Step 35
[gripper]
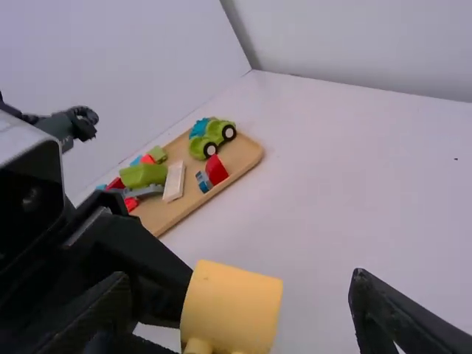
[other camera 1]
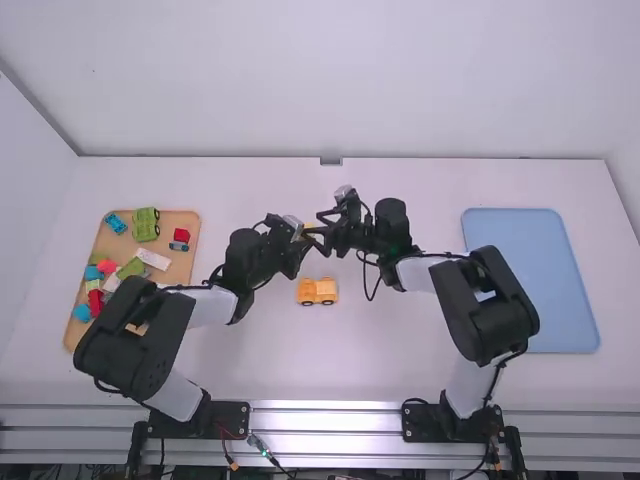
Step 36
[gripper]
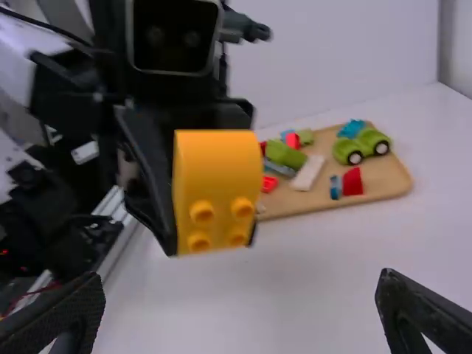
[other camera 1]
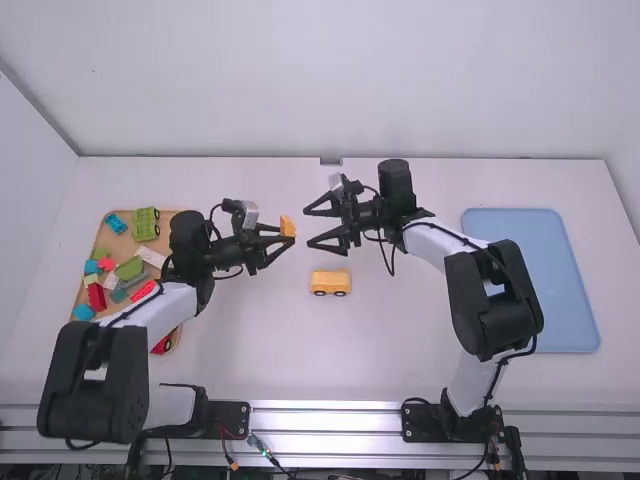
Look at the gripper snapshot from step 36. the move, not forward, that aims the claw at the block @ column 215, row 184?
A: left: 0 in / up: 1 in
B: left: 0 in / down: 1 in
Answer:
A
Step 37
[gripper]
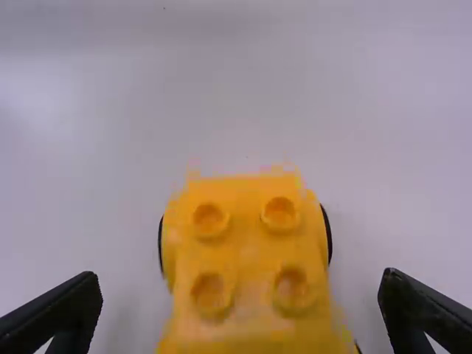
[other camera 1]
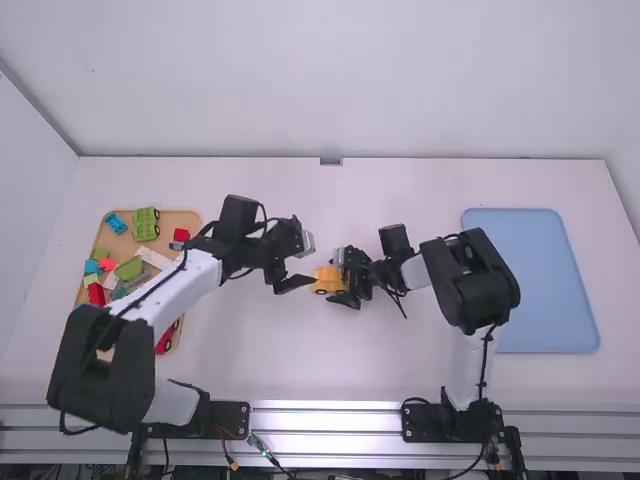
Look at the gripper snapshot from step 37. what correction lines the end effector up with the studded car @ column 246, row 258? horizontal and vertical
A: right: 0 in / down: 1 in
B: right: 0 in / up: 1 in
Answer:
B
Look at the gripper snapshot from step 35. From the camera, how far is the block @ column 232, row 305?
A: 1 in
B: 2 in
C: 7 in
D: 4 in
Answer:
D
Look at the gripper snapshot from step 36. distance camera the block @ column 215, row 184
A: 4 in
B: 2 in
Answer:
A
